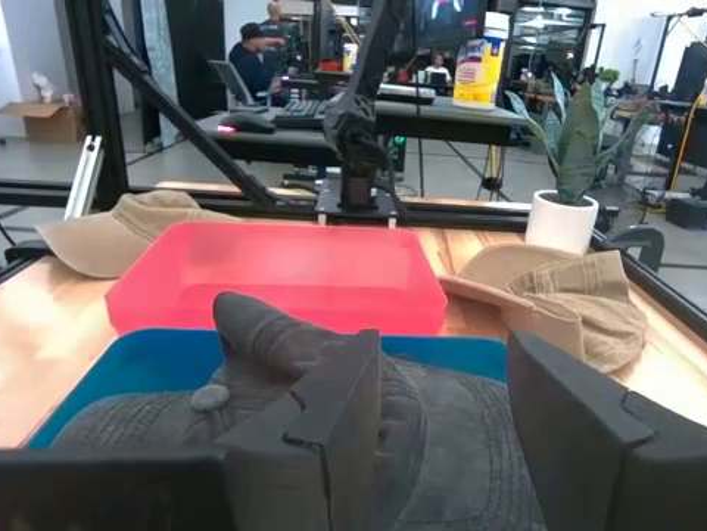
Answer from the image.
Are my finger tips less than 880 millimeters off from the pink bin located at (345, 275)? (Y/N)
Y.
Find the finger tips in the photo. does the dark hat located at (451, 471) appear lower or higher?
Lower.
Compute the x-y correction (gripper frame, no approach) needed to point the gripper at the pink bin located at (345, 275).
77 millimeters left, 142 millimeters down.
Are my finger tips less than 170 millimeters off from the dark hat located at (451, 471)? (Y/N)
Y.
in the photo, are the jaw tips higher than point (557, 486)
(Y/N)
Y.
